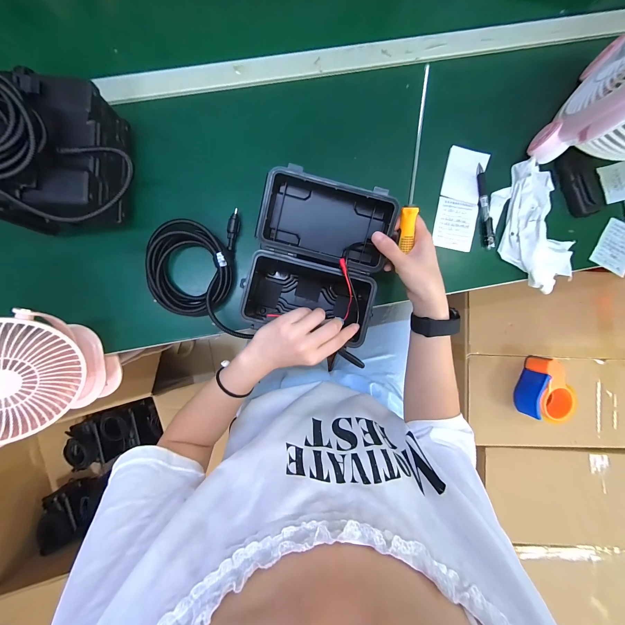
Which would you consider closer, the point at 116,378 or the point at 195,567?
the point at 195,567

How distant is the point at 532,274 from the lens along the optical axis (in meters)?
0.436

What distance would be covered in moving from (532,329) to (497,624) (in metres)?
0.613

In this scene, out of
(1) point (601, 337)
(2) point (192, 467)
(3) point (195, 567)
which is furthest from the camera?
(1) point (601, 337)

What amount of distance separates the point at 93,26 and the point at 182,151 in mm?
569

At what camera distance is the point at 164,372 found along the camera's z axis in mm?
1044

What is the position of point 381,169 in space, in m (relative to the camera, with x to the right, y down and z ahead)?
(0.129, -0.265, 0.487)

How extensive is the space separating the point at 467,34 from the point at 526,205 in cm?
31.1

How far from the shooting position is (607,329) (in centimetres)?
62.0

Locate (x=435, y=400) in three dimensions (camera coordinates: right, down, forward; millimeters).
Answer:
(180, 128, 384)

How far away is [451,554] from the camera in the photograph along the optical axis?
0.233 meters

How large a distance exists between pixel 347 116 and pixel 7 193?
501mm

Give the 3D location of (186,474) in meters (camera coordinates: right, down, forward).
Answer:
(-0.154, 0.199, 0.323)

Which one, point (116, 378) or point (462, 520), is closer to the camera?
point (462, 520)

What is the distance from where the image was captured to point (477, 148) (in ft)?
1.467

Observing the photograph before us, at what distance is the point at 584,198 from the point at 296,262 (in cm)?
49.3

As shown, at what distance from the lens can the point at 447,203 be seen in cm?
44.6

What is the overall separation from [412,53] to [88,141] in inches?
20.44

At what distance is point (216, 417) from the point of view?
40.0 cm

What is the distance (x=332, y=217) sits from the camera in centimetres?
37.8

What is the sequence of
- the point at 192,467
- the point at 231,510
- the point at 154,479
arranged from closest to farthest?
the point at 231,510, the point at 154,479, the point at 192,467

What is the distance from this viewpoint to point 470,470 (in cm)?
33.0

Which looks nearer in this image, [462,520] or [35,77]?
[462,520]
